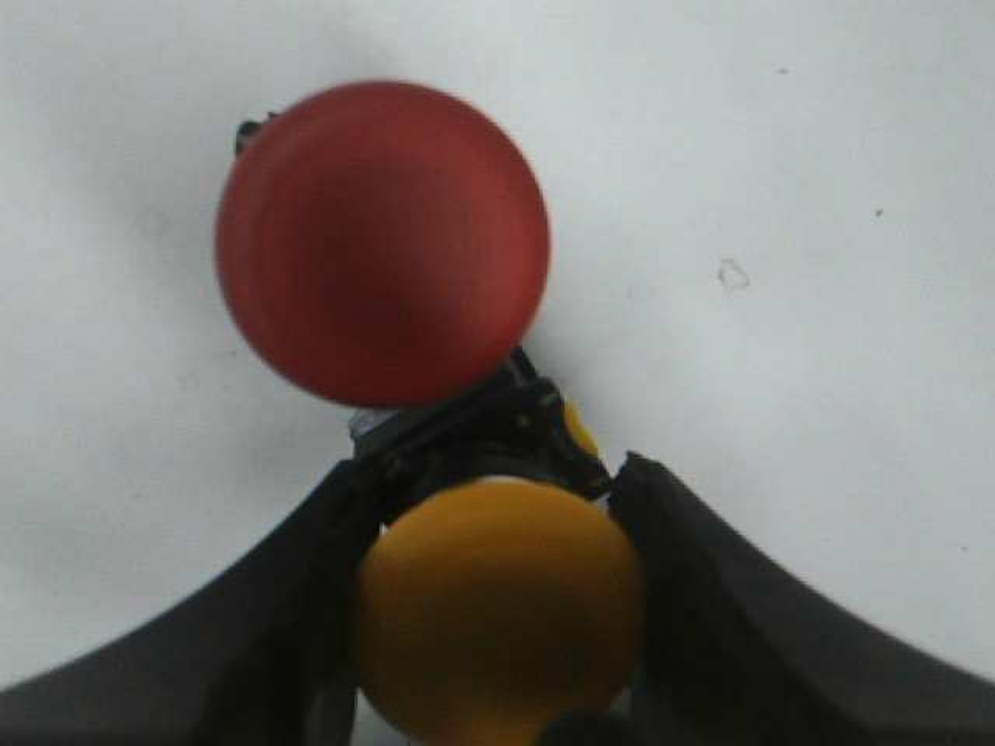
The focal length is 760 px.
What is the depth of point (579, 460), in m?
0.132
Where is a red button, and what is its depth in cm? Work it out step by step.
Pixel: (384, 226)
Endpoints: (216, 244), (548, 244)
Apparent size = 548 - 216 = 332 px
True size ≈ 3.7 cm
Depth = focal length * true size / apparent size = 760 * 3.7 / 332 = 8.5 cm
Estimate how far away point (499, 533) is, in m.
0.097
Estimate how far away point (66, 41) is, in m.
0.137
